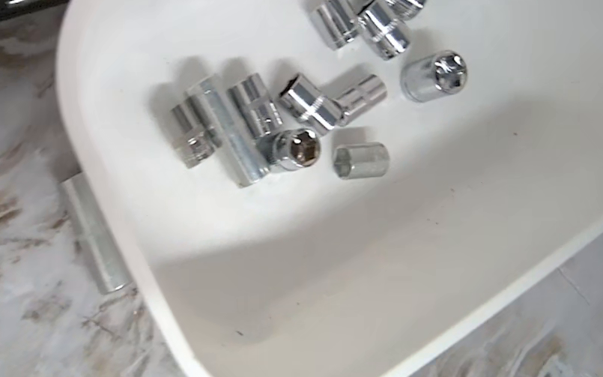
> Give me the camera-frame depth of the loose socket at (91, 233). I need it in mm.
189 mm.
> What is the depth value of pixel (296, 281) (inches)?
9.6 in.
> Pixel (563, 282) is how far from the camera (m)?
0.320 m.
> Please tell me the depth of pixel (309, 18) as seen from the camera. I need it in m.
0.250 m.
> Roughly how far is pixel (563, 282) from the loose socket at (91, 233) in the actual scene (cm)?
24.9 cm.
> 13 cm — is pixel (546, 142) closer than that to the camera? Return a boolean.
False
